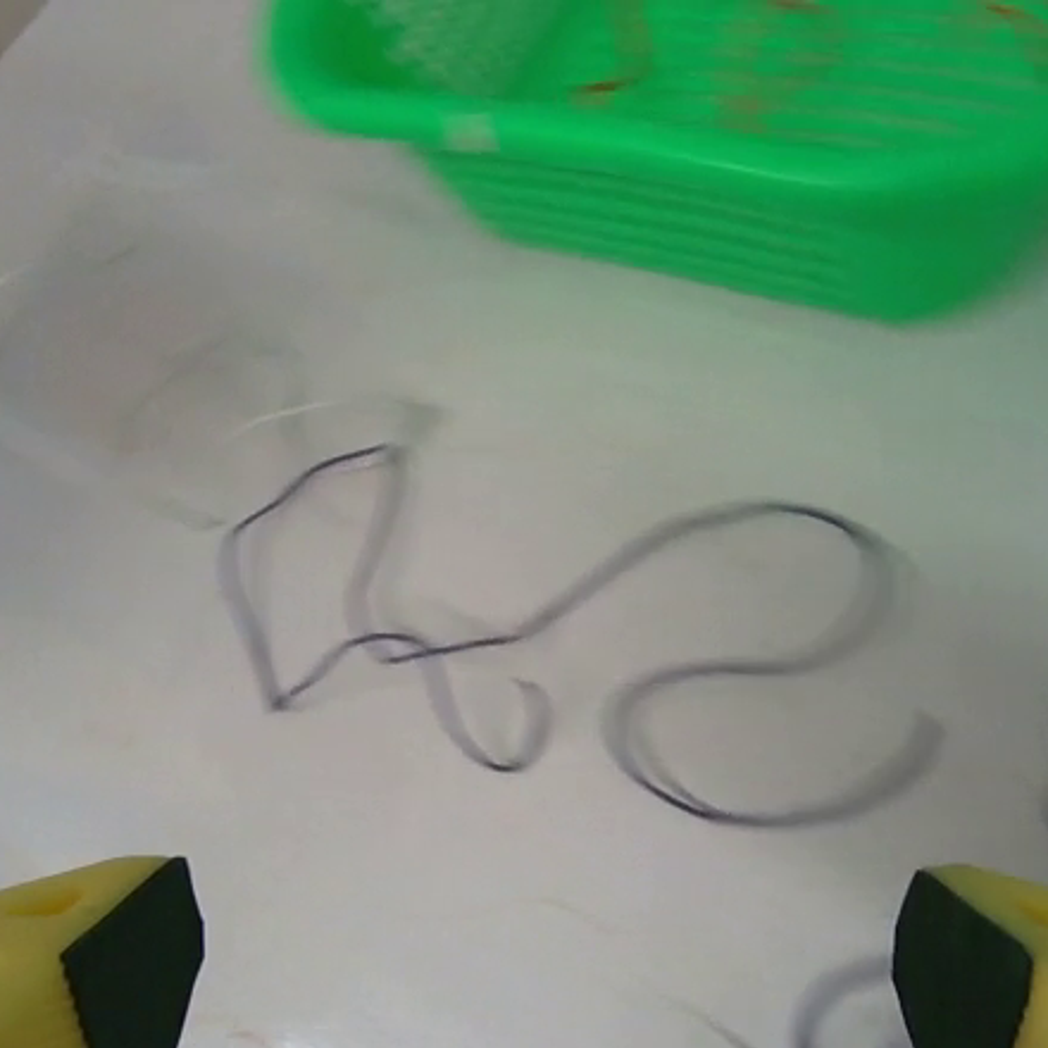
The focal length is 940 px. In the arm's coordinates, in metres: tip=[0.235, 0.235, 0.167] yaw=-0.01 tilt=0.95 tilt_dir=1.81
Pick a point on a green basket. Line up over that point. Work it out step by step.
Green basket: pixel (858, 156)
Spot straight below the gripper: (747, 973)
Error right in the image: about 0.048 m
Error up in the image: about 0.151 m
Image right, in the arm's axes = (cos(yaw), sin(yaw)) = (cos(-0.01), sin(-0.01)) = (1.000, -0.010)
Image up, in the arm's axes = (-sin(yaw), cos(yaw)) = (0.010, 1.000)
Move = error right * image right + error up * image up = 0.048 * (1.000, -0.010) + 0.151 * (0.010, 1.000) = (0.050, 0.151) m
Goal = tip + move = (0.235, 0.235) + (0.050, 0.151) = (0.285, 0.386) m
Length of the move = sqrt(0.050^2 + 0.151^2) = 0.159 m
Already lined up (within 0.02 m)? 0.159 >= 0.02, so no
